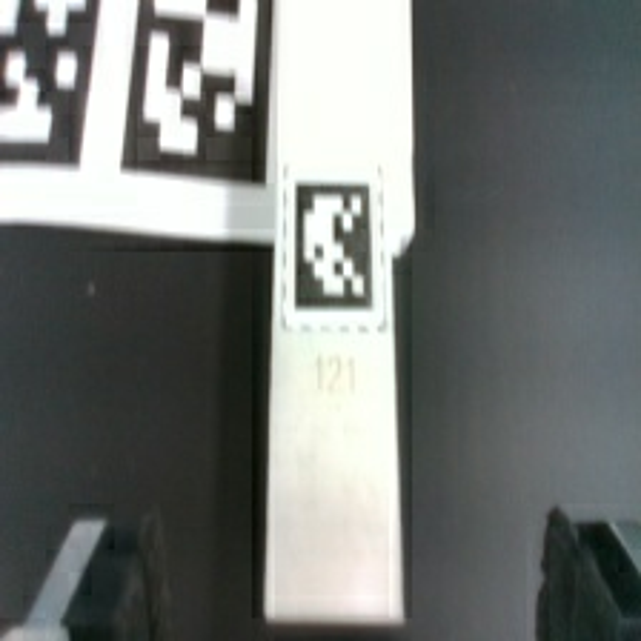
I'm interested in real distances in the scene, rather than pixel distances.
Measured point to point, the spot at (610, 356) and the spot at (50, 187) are 0.185 m apart.
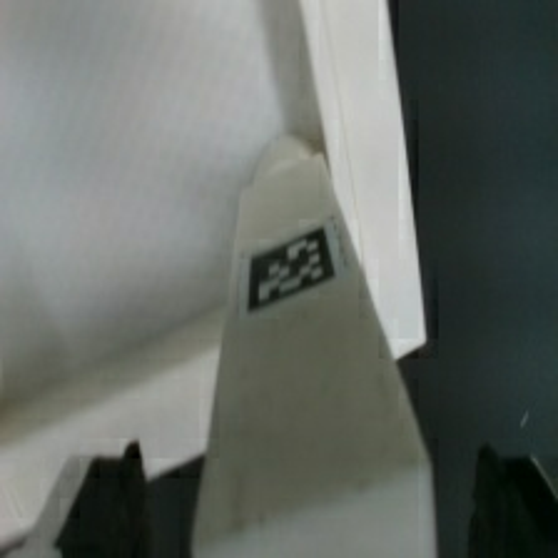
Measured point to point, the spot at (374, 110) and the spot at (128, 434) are 0.131 m apart.
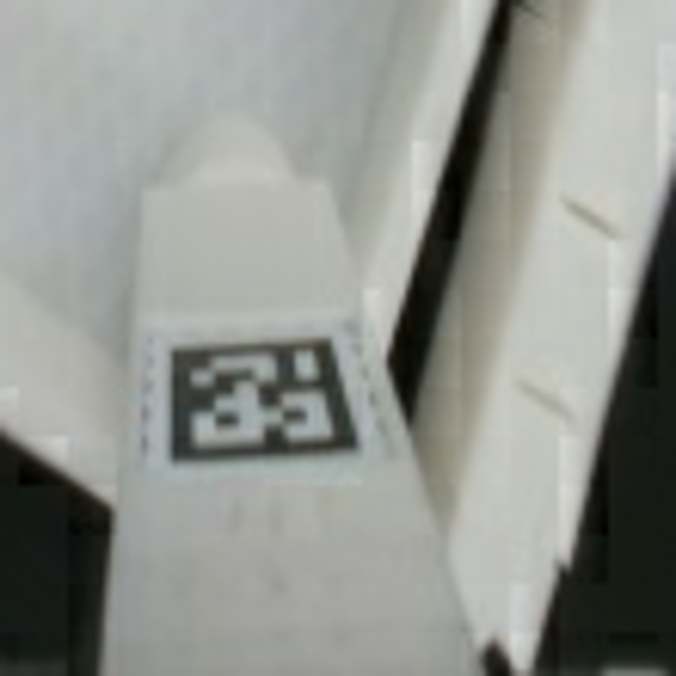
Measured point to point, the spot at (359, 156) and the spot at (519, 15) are 0.034 m apart.
